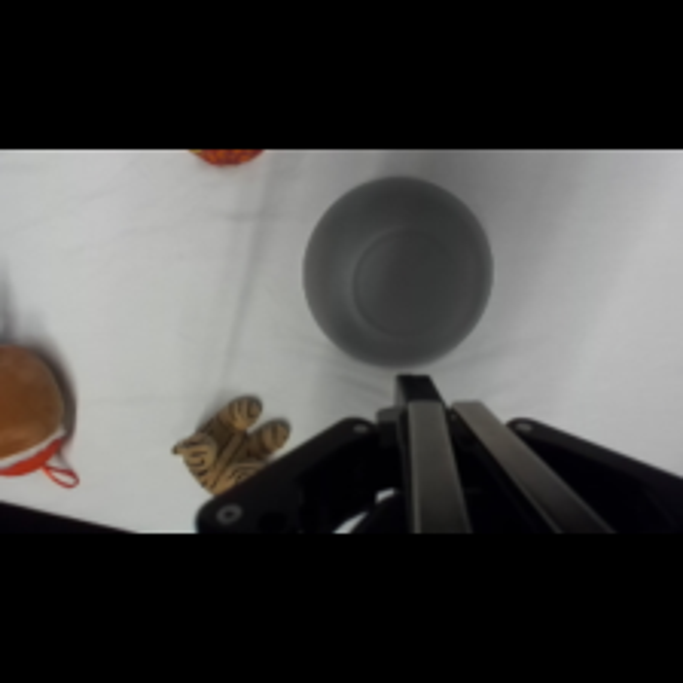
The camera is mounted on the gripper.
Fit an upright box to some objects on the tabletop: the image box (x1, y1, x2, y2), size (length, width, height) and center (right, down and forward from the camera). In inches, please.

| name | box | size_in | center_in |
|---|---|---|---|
| gray bowl | [305, 177, 494, 366] | [5.8, 5.7, 2.4] | [1.8, -2.2, 12.5] |

